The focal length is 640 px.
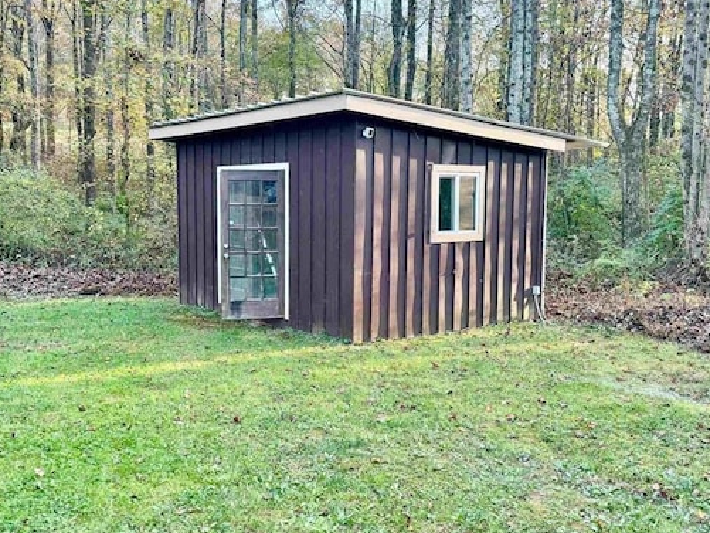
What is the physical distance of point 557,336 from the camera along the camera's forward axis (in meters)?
6.39

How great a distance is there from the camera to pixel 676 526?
8.86 ft

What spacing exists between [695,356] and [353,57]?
41.4ft

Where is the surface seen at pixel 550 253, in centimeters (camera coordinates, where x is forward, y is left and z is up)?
(1085, -324, 23)

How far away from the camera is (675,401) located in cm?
435

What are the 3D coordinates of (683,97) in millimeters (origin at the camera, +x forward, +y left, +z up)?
(9715, -4856, 2508)

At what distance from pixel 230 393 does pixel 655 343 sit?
4111 millimetres

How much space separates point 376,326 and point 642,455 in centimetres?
284

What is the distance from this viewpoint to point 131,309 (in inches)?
274

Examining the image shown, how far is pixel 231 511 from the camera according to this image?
2640 millimetres

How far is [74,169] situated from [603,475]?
586 inches

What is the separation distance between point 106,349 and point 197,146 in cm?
308

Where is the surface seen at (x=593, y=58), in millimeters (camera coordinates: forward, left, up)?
(15213, -5545, 4848)

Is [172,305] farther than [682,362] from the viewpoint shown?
Yes

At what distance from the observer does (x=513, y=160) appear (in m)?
6.97

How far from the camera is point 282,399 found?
13.5 feet

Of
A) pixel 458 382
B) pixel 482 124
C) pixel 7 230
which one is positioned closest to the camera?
pixel 458 382

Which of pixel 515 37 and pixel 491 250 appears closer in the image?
pixel 491 250

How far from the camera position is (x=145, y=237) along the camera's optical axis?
34.7 ft

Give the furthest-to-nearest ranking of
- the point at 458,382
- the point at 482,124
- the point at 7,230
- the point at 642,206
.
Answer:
the point at 642,206 → the point at 7,230 → the point at 482,124 → the point at 458,382

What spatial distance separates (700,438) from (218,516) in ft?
8.89

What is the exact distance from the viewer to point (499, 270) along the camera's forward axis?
274 inches

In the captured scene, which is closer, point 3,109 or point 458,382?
point 458,382
